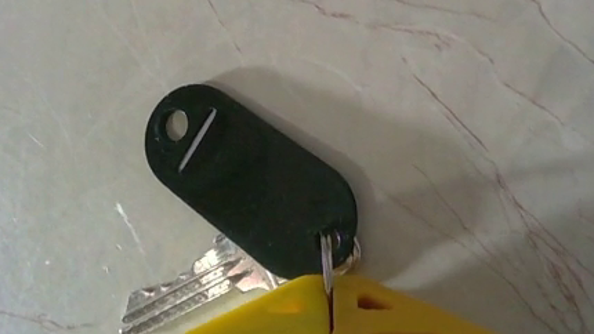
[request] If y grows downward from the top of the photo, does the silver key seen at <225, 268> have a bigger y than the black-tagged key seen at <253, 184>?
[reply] Yes
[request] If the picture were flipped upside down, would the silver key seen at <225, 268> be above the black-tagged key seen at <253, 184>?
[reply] Yes
